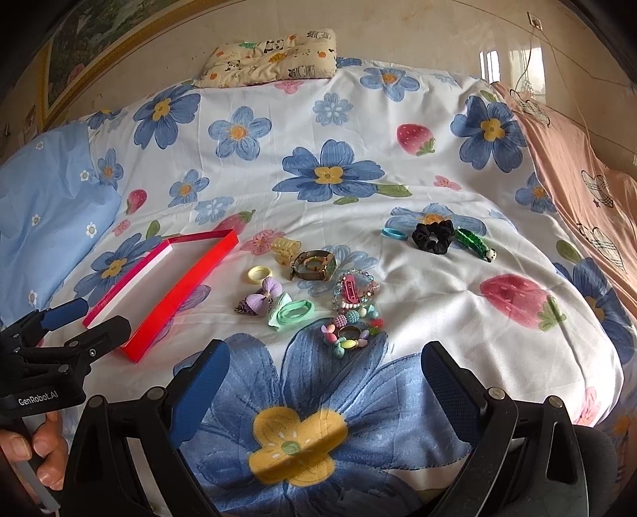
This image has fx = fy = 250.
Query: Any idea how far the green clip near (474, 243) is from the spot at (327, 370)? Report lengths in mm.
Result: About 286 mm, straight-line.
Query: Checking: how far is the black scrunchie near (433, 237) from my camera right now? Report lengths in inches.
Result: Depth: 13.6 in.
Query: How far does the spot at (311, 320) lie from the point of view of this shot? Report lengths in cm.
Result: It's roughly 25.3 cm from the lens.
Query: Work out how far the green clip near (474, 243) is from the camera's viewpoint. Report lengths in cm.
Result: The depth is 31.9 cm.
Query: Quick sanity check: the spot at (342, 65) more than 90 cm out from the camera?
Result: nope
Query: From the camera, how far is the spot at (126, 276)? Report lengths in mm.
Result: The depth is 377 mm.
